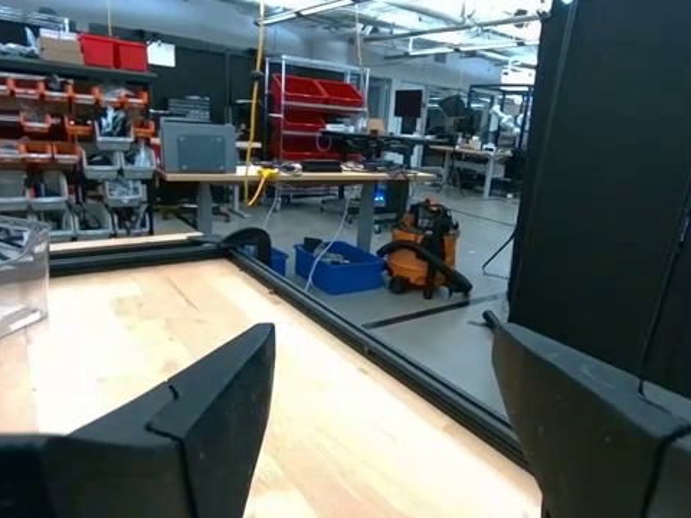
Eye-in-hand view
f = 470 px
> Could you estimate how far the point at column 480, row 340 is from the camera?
~2.33 metres
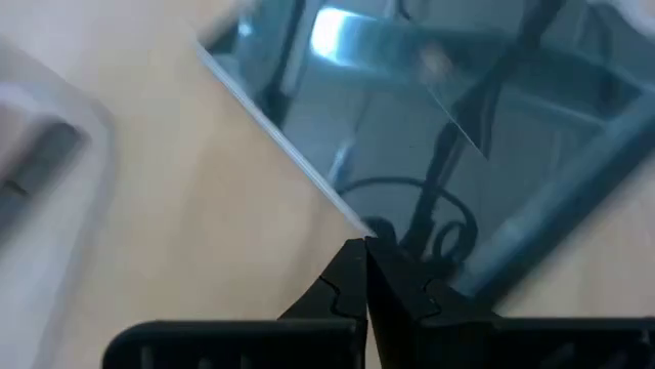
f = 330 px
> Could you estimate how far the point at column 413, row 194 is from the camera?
~0.12 metres
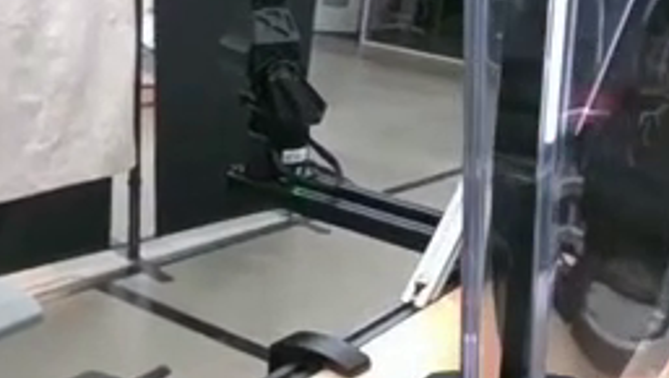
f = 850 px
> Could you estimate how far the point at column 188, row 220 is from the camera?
~2.82 metres
